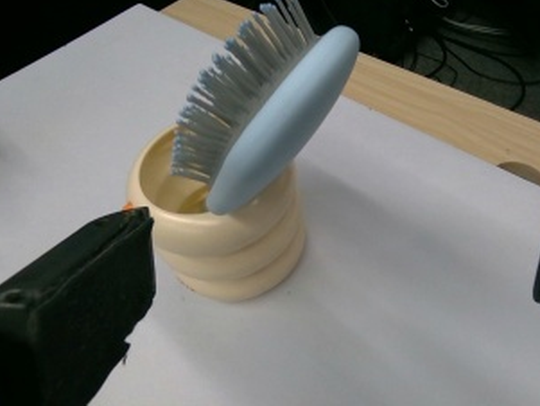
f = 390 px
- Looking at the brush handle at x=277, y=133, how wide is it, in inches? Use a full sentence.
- To fit around the brush handle at x=277, y=133, the fingers should spread 0.7 in.
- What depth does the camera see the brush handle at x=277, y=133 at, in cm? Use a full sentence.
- Measured from the camera, the brush handle at x=277, y=133 is 12.0 cm away.
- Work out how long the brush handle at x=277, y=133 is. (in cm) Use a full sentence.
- The overall length of the brush handle at x=277, y=133 works out to 8.9 cm.
